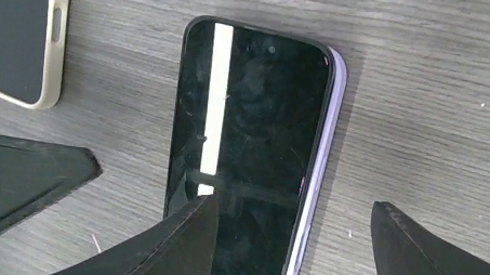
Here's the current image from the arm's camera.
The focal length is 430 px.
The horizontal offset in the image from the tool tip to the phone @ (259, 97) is 16 mm left.
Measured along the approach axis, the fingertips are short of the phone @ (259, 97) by 63 mm.
